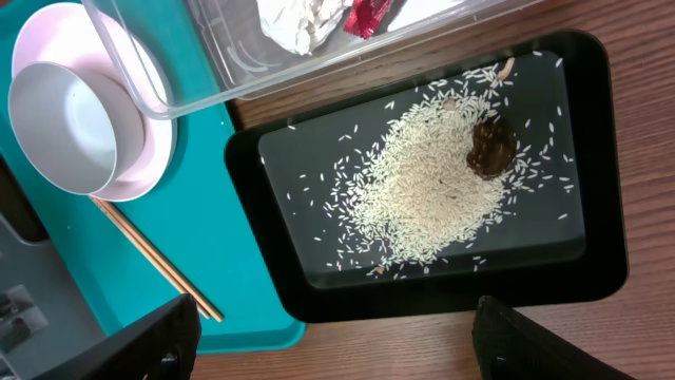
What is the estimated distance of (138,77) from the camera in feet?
0.704

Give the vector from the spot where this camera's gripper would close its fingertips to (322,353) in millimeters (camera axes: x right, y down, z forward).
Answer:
(-14, 149, 287)

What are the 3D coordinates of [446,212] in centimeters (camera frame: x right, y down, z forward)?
(9.5, 2.0, 28.9)

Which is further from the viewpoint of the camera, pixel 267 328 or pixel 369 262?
pixel 267 328

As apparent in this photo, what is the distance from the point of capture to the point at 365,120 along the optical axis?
28.2 centimetres

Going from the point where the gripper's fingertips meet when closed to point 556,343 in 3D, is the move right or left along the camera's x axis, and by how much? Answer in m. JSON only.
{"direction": "right", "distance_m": 0.043}

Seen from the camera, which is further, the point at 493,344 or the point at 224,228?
the point at 224,228

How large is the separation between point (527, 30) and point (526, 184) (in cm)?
11.2

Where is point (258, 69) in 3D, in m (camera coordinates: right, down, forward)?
(-0.064, -0.101, 0.289)

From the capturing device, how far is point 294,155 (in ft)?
1.015

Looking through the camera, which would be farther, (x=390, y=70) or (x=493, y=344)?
(x=390, y=70)

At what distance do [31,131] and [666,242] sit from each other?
1.856ft

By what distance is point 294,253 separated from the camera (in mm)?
343

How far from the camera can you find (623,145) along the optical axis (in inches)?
9.48

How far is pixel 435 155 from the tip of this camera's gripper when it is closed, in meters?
0.207

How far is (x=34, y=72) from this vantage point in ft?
1.024

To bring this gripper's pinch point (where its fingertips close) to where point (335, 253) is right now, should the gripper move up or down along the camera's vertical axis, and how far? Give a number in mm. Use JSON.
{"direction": "down", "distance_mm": 28}

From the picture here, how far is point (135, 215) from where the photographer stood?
0.389 m

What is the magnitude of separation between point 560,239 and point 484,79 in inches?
5.59

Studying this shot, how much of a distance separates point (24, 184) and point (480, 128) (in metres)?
0.505

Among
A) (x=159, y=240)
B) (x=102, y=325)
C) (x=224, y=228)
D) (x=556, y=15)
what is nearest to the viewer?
(x=556, y=15)

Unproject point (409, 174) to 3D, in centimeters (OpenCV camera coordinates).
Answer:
(6.3, -1.2, 28.6)

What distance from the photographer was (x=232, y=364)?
1.410 feet

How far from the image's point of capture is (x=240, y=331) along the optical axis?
1.328 feet

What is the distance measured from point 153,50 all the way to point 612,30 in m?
0.355

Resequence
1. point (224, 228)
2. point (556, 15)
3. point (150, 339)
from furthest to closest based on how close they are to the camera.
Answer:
point (224, 228)
point (556, 15)
point (150, 339)

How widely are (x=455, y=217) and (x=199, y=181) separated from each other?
249mm
